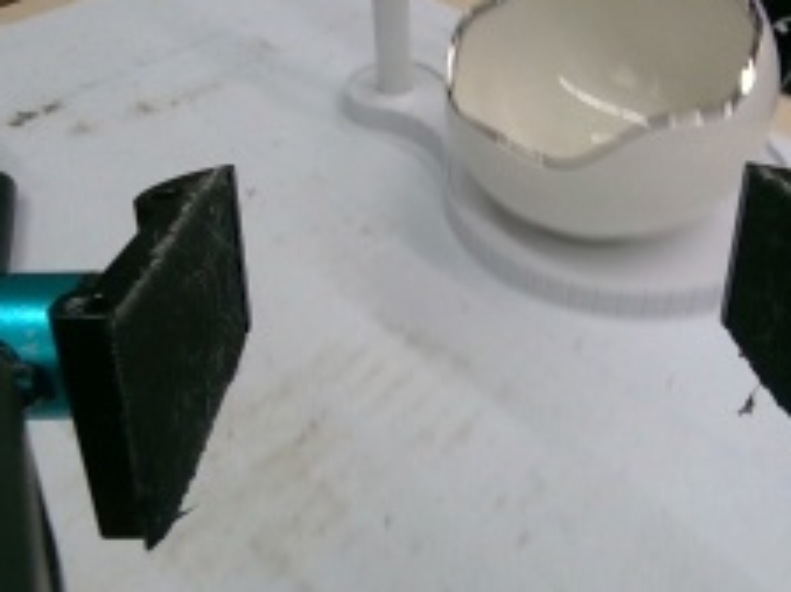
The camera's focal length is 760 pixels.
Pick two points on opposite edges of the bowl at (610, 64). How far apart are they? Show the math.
Actual span ~ 12.8 cm
Opposite edges: (448, 87), (776, 100)
Span in pixels = sqrt((776 - 448)**2 + (100 - 87)**2) = 328 px
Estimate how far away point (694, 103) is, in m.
0.328
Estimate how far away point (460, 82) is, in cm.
32.4
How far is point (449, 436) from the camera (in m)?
0.269
